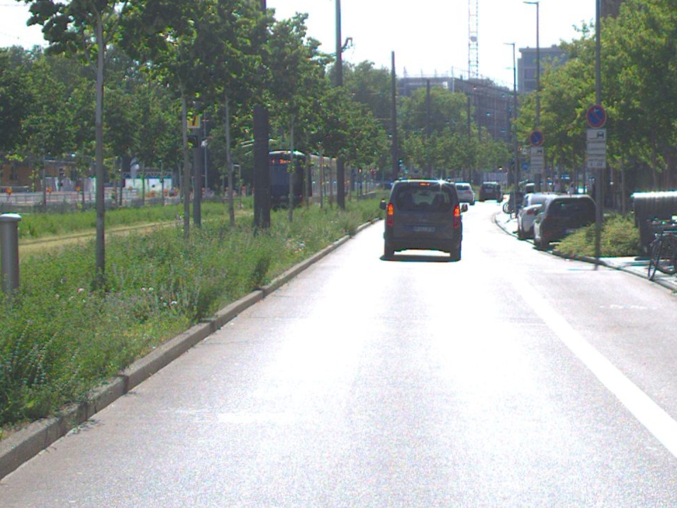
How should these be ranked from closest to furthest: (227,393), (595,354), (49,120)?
(227,393) → (595,354) → (49,120)

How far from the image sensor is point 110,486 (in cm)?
1258

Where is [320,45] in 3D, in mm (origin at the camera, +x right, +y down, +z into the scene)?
(-418, -4829, 56582)

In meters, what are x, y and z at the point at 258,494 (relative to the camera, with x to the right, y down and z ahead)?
(-0.41, 1.22, 12.47)

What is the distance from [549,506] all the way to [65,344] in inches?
190

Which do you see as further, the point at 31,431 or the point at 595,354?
the point at 595,354

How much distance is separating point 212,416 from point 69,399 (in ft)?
5.14

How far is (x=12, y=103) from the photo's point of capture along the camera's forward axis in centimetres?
7663

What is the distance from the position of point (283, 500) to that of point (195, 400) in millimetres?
5623

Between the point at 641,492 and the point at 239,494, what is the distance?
6.87ft

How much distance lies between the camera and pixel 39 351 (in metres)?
15.7

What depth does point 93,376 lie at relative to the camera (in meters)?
16.0

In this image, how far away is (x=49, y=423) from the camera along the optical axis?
48.7 feet

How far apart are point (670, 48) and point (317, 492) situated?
150 feet

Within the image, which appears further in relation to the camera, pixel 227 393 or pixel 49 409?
pixel 227 393

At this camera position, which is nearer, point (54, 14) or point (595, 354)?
point (595, 354)

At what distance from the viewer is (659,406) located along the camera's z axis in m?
17.9

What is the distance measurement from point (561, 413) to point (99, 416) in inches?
135

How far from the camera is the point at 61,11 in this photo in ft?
87.8

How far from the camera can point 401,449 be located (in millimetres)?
14606

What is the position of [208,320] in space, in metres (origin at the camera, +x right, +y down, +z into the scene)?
(-1.34, 0.68, 25.12)

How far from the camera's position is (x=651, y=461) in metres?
14.2

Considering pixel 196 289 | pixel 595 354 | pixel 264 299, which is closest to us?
pixel 595 354
